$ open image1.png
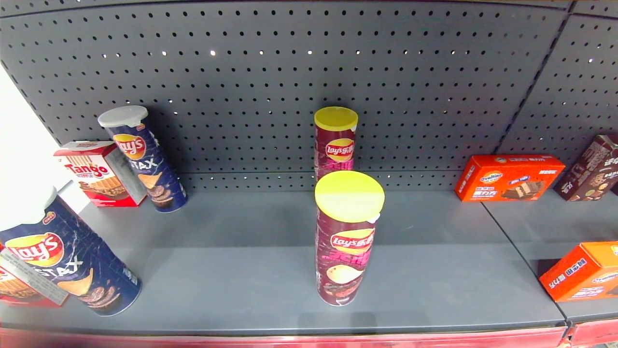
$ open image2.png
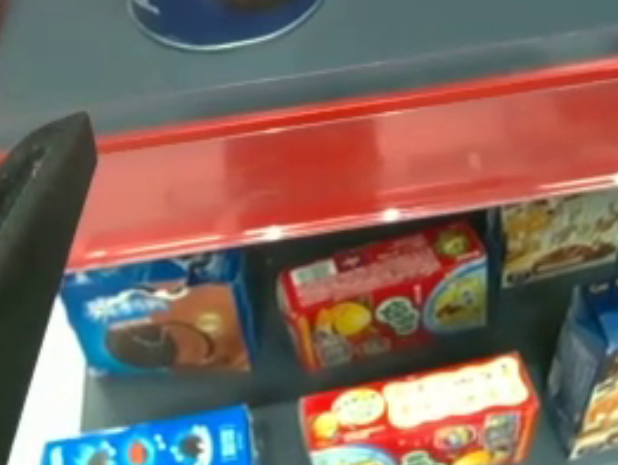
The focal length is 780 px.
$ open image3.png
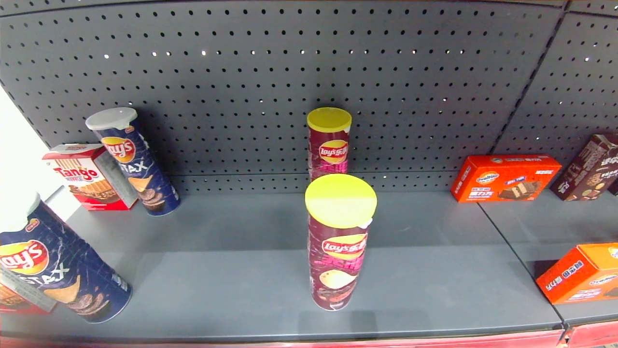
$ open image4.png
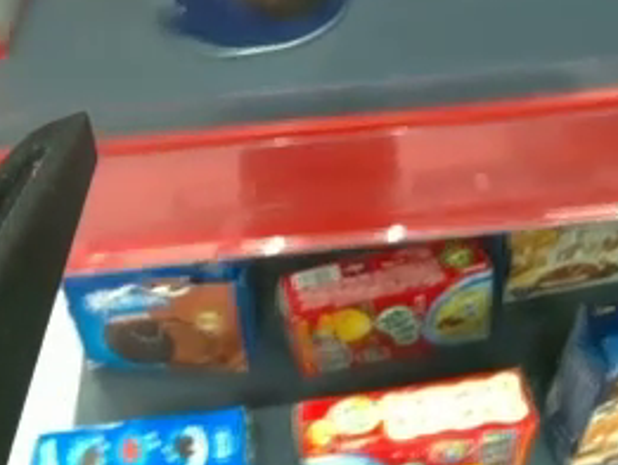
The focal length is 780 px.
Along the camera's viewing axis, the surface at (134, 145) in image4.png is 0.210 m out.
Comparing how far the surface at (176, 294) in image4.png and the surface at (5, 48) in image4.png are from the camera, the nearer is the surface at (5, 48) in image4.png.
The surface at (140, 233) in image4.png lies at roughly 0.222 m from the camera.
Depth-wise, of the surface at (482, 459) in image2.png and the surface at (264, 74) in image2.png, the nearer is the surface at (264, 74) in image2.png.
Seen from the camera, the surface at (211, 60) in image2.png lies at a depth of 0.226 m.
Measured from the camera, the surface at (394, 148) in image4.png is 0.211 m away.
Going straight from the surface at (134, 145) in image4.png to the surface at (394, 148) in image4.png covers 0.071 m.
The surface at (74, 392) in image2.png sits 0.580 m from the camera.
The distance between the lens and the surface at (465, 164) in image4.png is 0.214 m.
